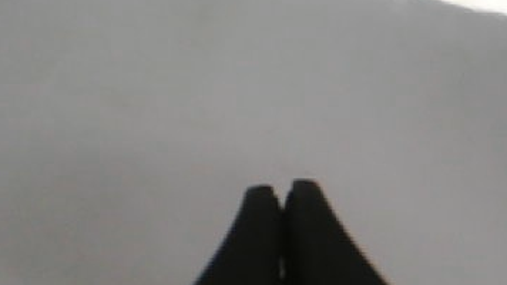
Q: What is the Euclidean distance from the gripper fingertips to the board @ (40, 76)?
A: roughly 11.0 centimetres
